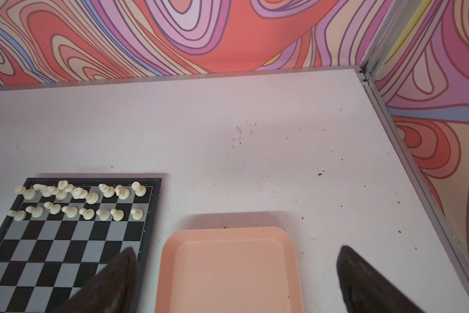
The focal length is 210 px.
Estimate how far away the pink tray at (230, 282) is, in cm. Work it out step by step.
Actual size ≈ 19.3 cm
Edges: (159, 277), (298, 277)
Size in the image = 298 - 159 = 139 px
Distance = focal length × actual size / size in the image = 210 × 19.3 / 139 = 29.2 cm
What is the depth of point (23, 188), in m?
0.35
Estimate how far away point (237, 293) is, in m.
0.30
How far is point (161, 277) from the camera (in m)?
0.29
